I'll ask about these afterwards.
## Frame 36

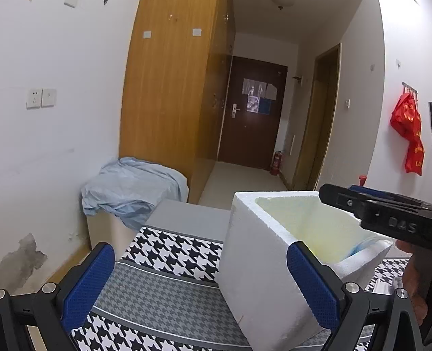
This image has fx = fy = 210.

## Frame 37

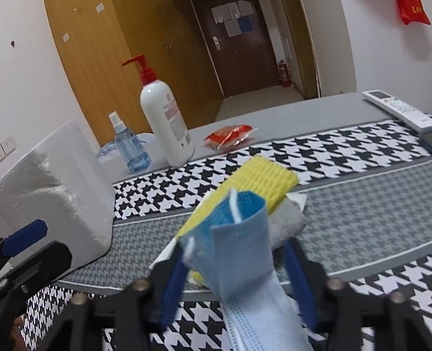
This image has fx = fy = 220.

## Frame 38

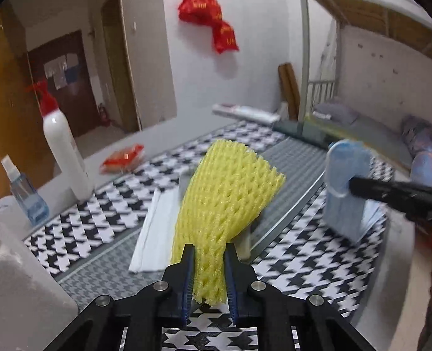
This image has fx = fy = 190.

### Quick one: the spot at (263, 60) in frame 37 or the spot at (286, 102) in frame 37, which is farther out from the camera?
the spot at (263, 60) in frame 37

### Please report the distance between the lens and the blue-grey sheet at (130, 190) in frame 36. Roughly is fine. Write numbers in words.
one thousand one hundred fourteen millimetres

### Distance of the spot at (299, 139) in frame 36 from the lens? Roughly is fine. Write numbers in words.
two thousand nine hundred twenty-nine millimetres

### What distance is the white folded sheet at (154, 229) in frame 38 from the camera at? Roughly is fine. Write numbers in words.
two hundred three millimetres

